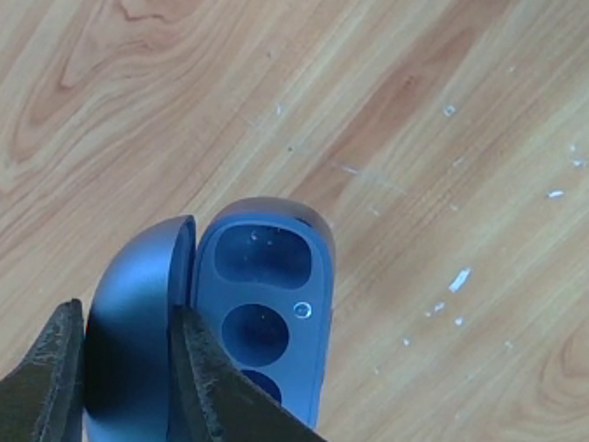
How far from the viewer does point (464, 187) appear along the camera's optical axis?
0.255 meters

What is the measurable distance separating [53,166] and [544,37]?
186 mm

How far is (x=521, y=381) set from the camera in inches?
9.97

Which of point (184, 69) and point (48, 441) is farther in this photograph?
point (184, 69)

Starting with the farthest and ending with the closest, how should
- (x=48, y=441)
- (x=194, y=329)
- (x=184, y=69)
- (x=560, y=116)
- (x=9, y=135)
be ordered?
(x=9, y=135), (x=184, y=69), (x=560, y=116), (x=194, y=329), (x=48, y=441)

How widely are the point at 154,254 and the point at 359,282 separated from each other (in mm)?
141

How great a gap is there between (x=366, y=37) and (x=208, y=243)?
5.51 inches

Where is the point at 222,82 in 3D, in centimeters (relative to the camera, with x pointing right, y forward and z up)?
(-2.7, 27.9, 5.1)

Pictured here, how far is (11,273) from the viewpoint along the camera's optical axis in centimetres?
31.6

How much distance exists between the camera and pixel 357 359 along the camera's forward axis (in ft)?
0.883

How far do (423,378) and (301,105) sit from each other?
0.330 ft

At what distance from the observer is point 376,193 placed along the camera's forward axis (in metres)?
0.264

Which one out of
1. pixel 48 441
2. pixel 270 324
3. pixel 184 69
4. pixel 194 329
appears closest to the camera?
pixel 48 441

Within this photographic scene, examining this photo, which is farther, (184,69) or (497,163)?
(184,69)

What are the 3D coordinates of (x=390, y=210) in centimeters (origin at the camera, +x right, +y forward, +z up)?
(3.0, 26.3, 0.3)

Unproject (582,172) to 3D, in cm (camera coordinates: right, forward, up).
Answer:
(8.3, 24.5, 1.4)

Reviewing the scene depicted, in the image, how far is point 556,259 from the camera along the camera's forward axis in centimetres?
24.8

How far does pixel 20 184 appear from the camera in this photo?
311 mm

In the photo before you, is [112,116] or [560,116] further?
[112,116]

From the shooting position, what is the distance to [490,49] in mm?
251

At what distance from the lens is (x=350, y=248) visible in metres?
0.268

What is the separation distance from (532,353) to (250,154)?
0.369 feet

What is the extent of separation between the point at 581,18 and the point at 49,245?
20.8cm
